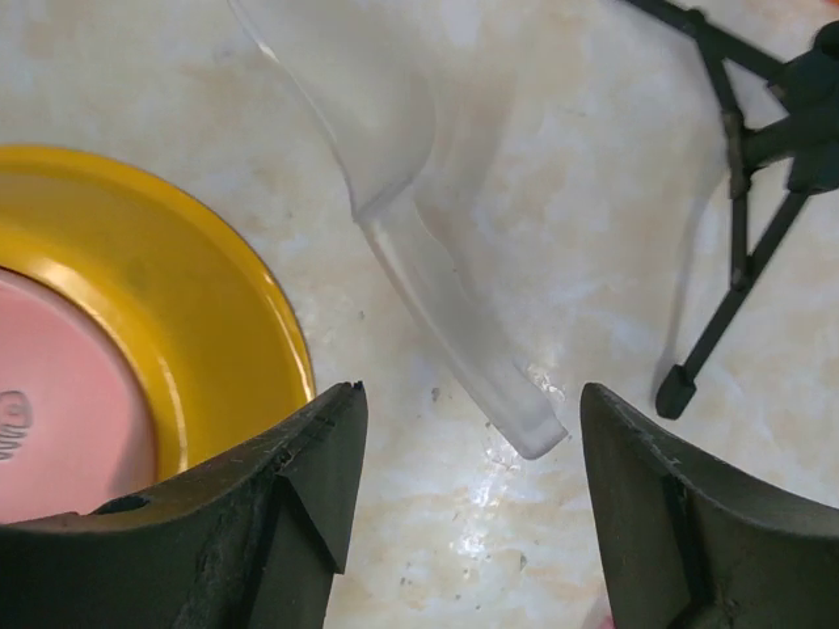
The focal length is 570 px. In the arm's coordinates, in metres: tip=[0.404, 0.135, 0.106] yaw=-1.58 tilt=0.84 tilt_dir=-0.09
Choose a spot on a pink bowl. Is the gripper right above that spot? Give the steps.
Pink bowl: at (41, 448)
Spot straight below the gripper: (452, 360)
Gap right in the picture: about -0.152 m
Gap up in the picture: about -0.030 m
Picture right, in the arm's axes = (cos(yaw), sin(yaw)) = (cos(-1.58), sin(-1.58)) = (-0.009, -1.000)
Picture up, in the arm's axes = (-sin(yaw), cos(yaw)) = (1.000, -0.009)
Move = gap right * picture right + gap up * picture up = -0.152 * (-0.009, -1.000) + (-0.030) * (1.000, -0.009) = (-0.029, 0.152) m
New position = tip + move = (0.404, 0.135) + (-0.029, 0.152) = (0.375, 0.287) m
Length of the move = sqrt((-0.029)^2 + 0.152^2) = 0.155 m
Lined up (within 0.02 m)? 0.155 >= 0.02, so no
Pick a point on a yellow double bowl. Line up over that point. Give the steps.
Yellow double bowl: at (57, 215)
Spot straight below the gripper: (452, 360)
Gap right in the picture: about -0.134 m
Gap up in the picture: about 0.053 m
Picture right, in the arm's axes = (cos(yaw), sin(yaw)) = (cos(-1.58), sin(-1.58)) = (-0.009, -1.000)
Picture up, in the arm's axes = (-sin(yaw), cos(yaw)) = (1.000, -0.009)
Move = gap right * picture right + gap up * picture up = -0.134 * (-0.009, -1.000) + 0.053 * (1.000, -0.009) = (0.054, 0.134) m
New position = tip + move = (0.404, 0.135) + (0.054, 0.134) = (0.458, 0.269) m
Length of the move = sqrt(0.054^2 + 0.134^2) = 0.144 m
Lined up already (within 0.02 m)? 0.144 >= 0.02, so no
